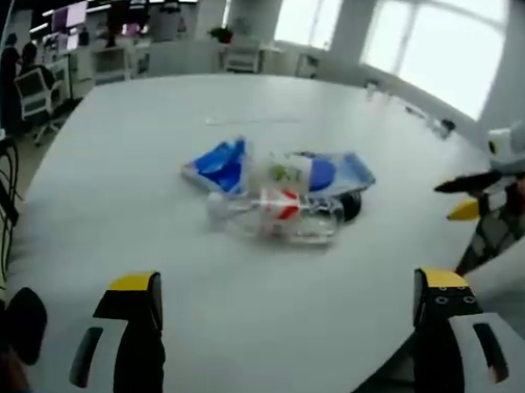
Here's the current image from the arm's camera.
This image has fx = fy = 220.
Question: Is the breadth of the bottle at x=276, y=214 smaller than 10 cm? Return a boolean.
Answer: True

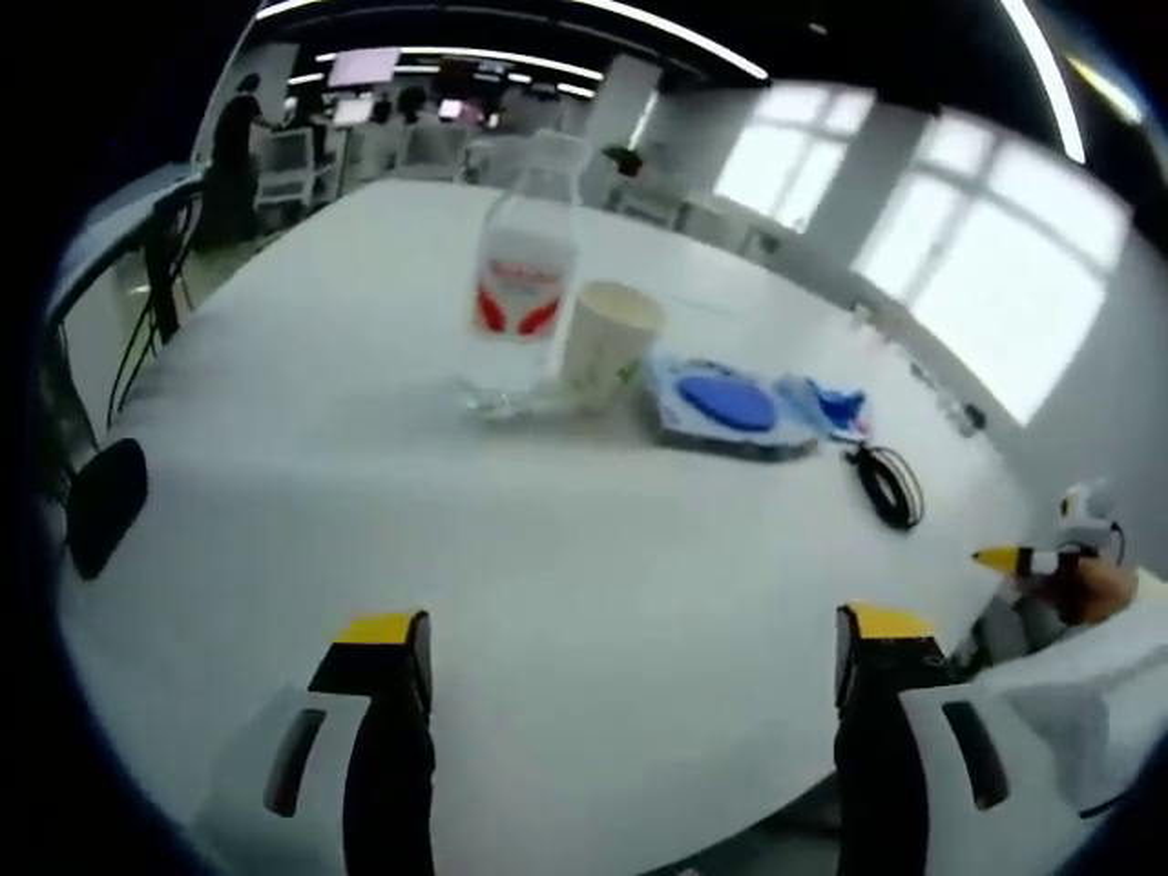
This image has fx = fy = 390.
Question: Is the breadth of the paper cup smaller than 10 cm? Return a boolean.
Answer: True

